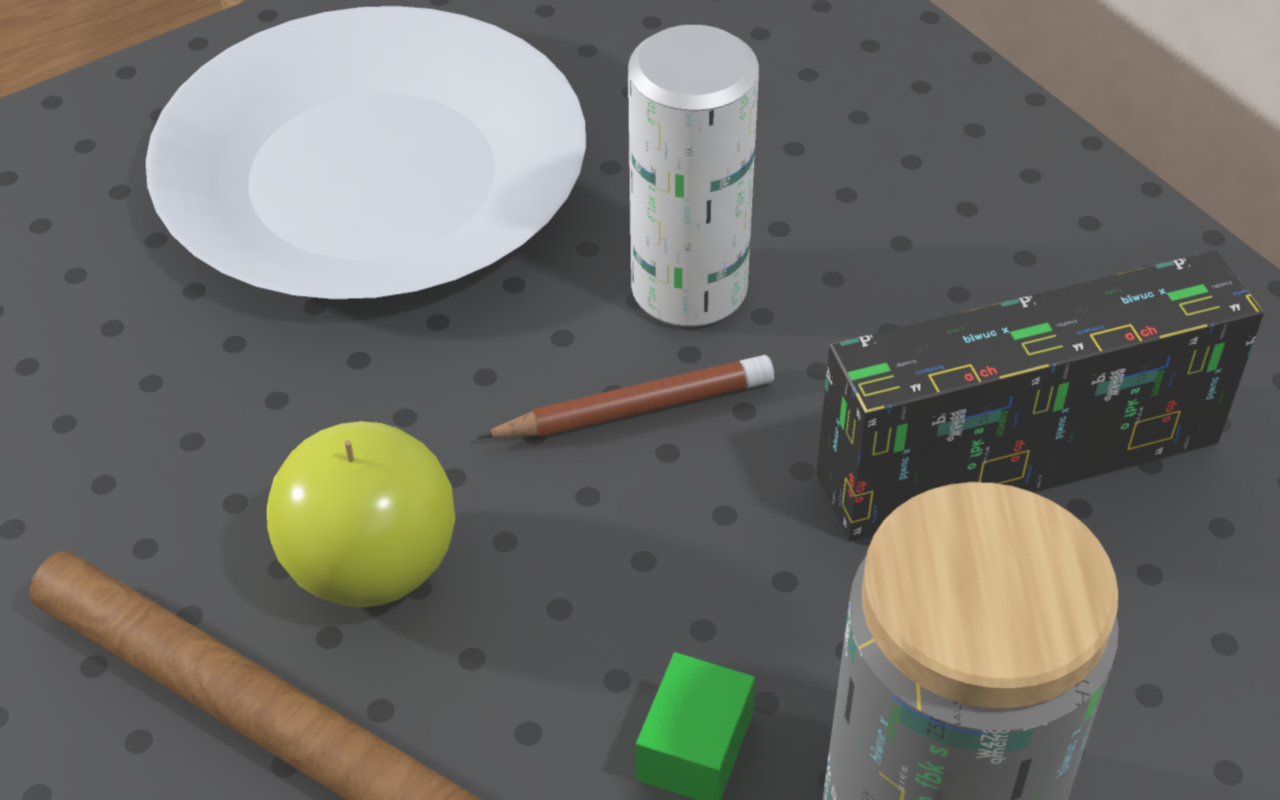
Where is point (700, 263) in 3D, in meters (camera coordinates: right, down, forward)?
(0.026, -0.059, 0.816)

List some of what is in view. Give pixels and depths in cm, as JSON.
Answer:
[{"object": "box", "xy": [1035, 388], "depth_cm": 73.2}, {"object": "block", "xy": [695, 728], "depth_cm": 68.3}]

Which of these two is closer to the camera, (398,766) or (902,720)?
(902,720)

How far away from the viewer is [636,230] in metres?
0.821

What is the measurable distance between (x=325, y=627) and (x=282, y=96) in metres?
0.318

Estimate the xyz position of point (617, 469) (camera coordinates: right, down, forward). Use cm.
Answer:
(-1.0, 2.9, 79.7)

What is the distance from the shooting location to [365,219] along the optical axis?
0.893 m

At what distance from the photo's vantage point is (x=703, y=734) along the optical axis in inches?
26.83

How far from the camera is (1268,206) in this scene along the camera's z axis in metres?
1.054

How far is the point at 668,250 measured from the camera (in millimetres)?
813

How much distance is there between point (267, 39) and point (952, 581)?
1.744ft

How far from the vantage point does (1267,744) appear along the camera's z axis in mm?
708

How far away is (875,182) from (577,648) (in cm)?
30.1

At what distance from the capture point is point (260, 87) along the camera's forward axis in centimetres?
94.3

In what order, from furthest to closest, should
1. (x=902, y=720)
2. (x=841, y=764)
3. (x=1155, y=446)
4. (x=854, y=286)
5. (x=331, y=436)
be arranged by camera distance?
(x=854, y=286), (x=1155, y=446), (x=331, y=436), (x=841, y=764), (x=902, y=720)

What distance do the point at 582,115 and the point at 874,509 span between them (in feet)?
0.873

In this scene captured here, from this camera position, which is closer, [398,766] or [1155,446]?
[398,766]

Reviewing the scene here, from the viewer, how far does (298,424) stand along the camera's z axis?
81.5cm
